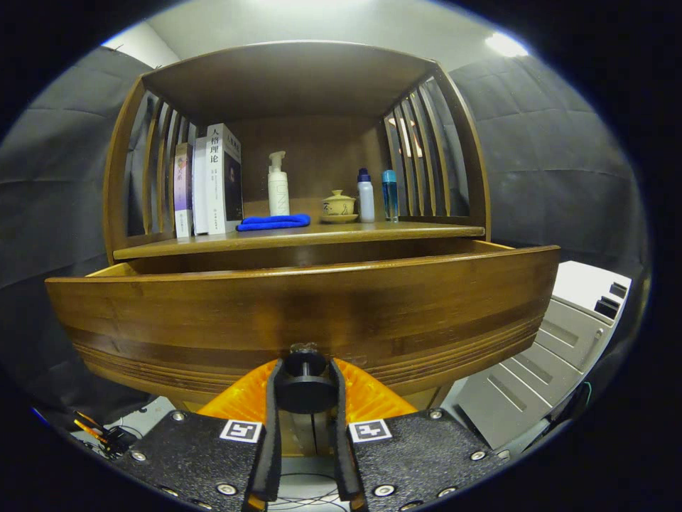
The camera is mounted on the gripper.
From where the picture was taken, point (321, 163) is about 0.585 metres away.
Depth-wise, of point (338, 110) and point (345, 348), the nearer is point (345, 348).
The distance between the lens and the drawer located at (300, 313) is 0.137 metres.
